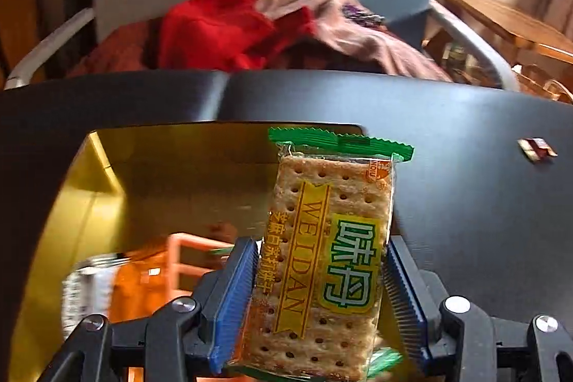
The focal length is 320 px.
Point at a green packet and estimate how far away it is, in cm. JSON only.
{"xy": [309, 328], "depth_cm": 9.8}
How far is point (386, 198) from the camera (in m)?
0.118
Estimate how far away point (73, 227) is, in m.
0.215
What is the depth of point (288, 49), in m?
0.619
